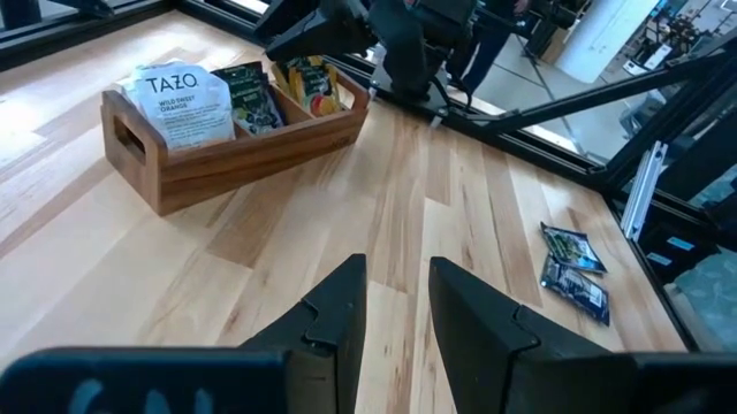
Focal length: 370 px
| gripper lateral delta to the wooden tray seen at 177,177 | Left 152 mm. |
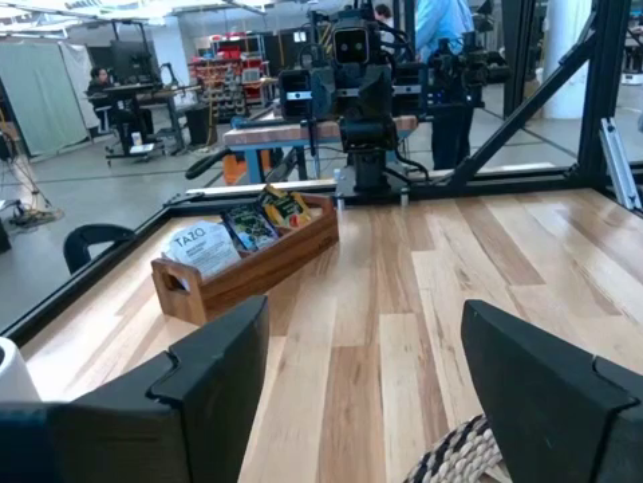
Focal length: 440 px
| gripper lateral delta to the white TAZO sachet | Left 153 mm. |
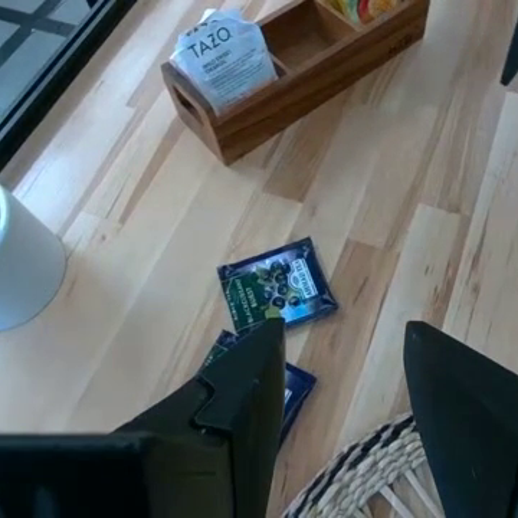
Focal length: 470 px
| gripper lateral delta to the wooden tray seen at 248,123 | Left 64 mm. |
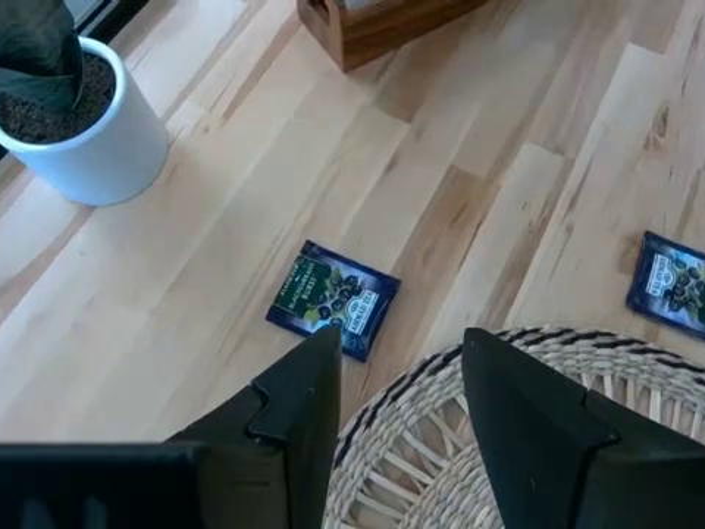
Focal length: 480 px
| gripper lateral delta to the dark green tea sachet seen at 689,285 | Right 221 mm. |
